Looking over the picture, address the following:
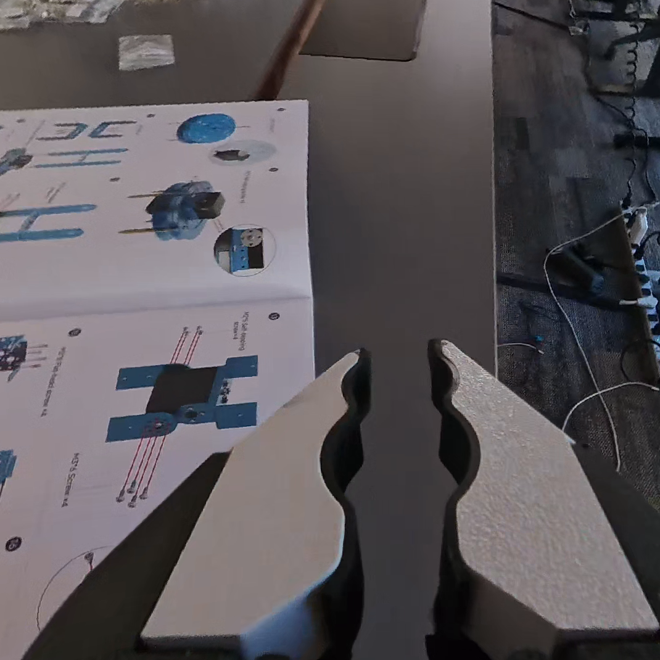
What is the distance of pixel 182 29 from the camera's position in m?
0.491

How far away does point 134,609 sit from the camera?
6.7 cm

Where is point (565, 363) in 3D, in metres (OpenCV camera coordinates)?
(0.746, 0.114, 1.471)

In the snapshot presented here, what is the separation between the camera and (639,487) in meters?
1.167

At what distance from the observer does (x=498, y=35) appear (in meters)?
3.171

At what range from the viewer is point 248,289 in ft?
0.841

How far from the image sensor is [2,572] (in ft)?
0.584

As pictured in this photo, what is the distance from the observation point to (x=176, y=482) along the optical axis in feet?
0.633

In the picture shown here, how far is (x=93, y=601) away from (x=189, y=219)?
0.760ft

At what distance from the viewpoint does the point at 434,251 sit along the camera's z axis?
27.2cm

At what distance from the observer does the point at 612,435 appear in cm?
128.3

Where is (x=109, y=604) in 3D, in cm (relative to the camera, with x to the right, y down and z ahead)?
(-2.9, 3.8, 6.9)

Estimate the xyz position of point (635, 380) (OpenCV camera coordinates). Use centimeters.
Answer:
(94.1, 16.2, 139.3)

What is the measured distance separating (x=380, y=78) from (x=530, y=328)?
1.339 meters
